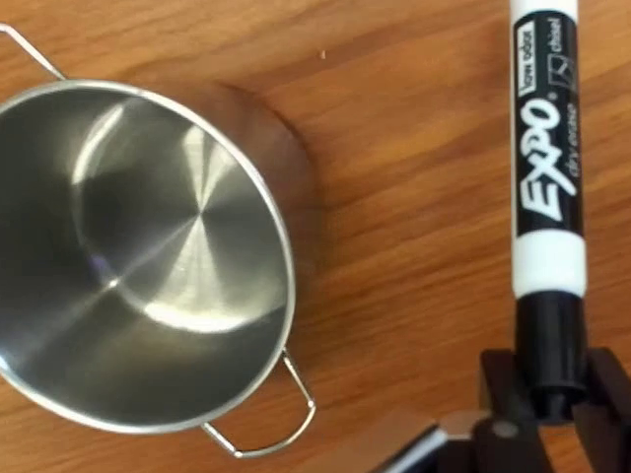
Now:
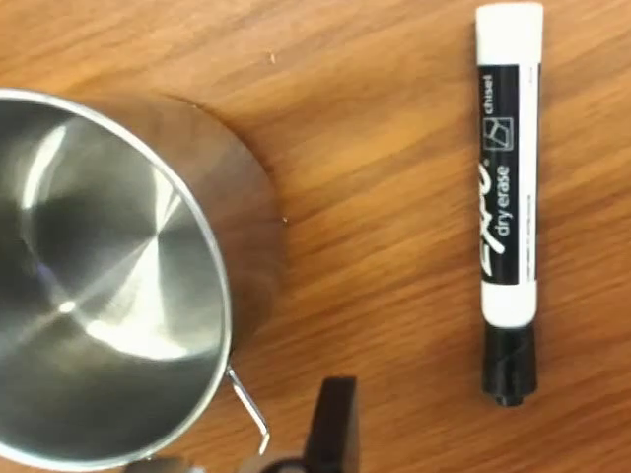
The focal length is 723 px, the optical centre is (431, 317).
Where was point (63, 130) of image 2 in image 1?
[119, 112]
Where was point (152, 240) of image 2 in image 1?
[196, 219]
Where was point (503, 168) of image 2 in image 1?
moved
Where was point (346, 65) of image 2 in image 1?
[391, 66]
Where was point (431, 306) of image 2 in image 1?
[454, 293]
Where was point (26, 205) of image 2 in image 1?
[75, 182]
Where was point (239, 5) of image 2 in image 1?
[294, 3]
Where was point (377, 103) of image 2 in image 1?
[418, 103]
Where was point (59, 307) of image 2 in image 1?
[105, 281]
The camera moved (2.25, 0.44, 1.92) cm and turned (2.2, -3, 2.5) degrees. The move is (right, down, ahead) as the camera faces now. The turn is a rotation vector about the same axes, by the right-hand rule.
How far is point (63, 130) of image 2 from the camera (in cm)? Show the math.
Same point in image 1: (119, 112)
Lens distortion: small
Without the rotation = (119, 112) rotated by (-2.2, 3, -2.5) degrees = (158, 158)
Shift in x = 158 - 63 = 95 px
Pixels from centre = 158 - 431 = -273 px
Depth = (focal length · move right - pixels from centre · move ahead) / shift = (723 · 2.25 - (-273) · 1.92) / 95 = (1626.75 - (-524.16)) / 95 = 2150.91 / 95 = 22.6 cm
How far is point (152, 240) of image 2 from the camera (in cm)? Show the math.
Same point in image 1: (196, 219)
Lens distortion: small
Without the rotation = (196, 219) rotated by (-2.2, 3, -2.5) degrees = (235, 258)
Shift in x = 235 - 152 = 83 px
Pixels from centre = 235 - 431 = -196 px
Depth = (focal length · move right - pixels from centre · move ahead) / shift = (723 · 2.25 - (-196) · 1.92) / 83 = (1626.75 - (-376.32)) / 83 = 2003.07 / 83 = 24.1 cm
